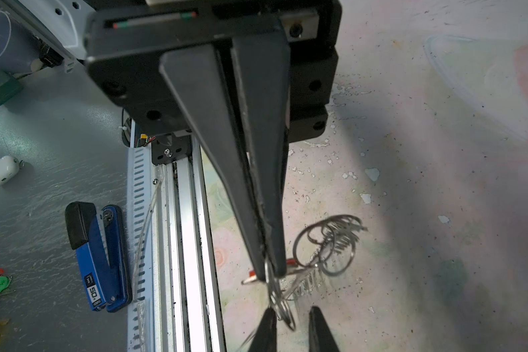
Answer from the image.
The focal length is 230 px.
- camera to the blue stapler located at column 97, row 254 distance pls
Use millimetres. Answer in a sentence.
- The blue stapler located at column 97, row 254 sits 315 mm from the camera.
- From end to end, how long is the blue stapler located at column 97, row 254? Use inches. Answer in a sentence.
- From one end to the other, the blue stapler located at column 97, row 254 is roughly 5.8 in.
